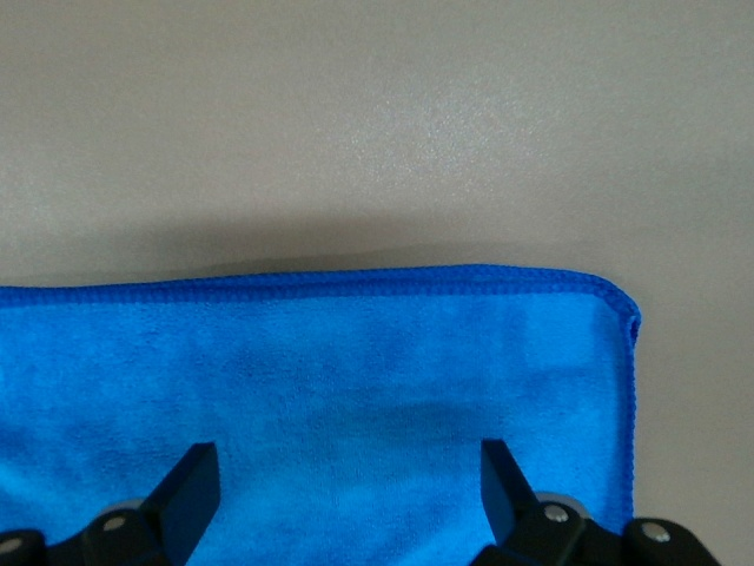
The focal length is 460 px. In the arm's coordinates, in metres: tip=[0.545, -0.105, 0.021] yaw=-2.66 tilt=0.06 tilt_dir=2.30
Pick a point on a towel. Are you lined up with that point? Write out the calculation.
Towel: pixel (346, 392)
Where the gripper would land: (352, 423)
Offset right in the image: about -0.001 m
Offset up in the image: about 0.013 m
Image right, in the arm's axes = (cos(yaw), sin(yaw)) = (cos(-2.66), sin(-2.66)) = (-0.886, -0.463)
Image up, in the arm's axes = (-sin(yaw), cos(yaw)) = (0.463, -0.886)
Move = offset right * image right + offset up * image up = -0.001 * (-0.886, -0.463) + 0.013 * (0.463, -0.886) = (0.007, -0.011) m
Goal = tip + move = (0.545, -0.105) + (0.007, -0.011) = (0.552, -0.116) m
Length of the move = sqrt(0.007^2 + (-0.011)^2) = 0.013 m
Lined up (within 0.02 m)? 0.013 < 0.02, so yes
